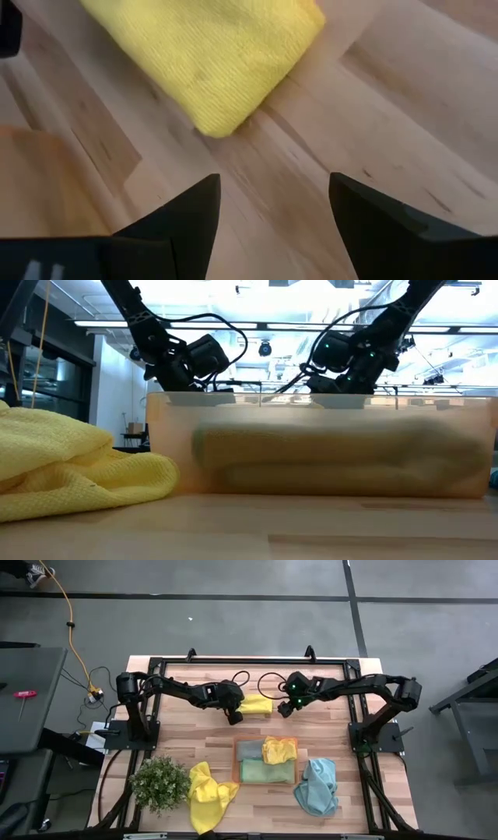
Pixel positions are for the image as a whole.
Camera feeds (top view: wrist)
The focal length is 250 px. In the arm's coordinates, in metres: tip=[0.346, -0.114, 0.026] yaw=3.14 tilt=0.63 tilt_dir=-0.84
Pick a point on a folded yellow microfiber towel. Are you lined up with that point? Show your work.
Folded yellow microfiber towel: pixel (210, 54)
Spot straight below the gripper: (298, 180)
Error right in the image ≈ -0.036 m
Error up in the image ≈ 0.067 m
Image right, in the arm's axes = (cos(yaw), sin(yaw)) = (cos(3.14), sin(3.14)) = (-1.000, 0.002)
Image up, in the arm's axes = (-sin(yaw), cos(yaw)) = (-0.002, -1.000)
Move = error right × image right + error up × image up = -0.036 × (-1.000, 0.002) + 0.067 × (-0.002, -1.000) = (0.036, -0.067) m
New position = tip + move = (0.346, -0.114) + (0.036, -0.067) = (0.382, -0.181) m
Length of the move = √(0.036² + (-0.067)²) = 0.076 m
Lined up (within 0.02 m)? 0.076 ≥ 0.02, so no
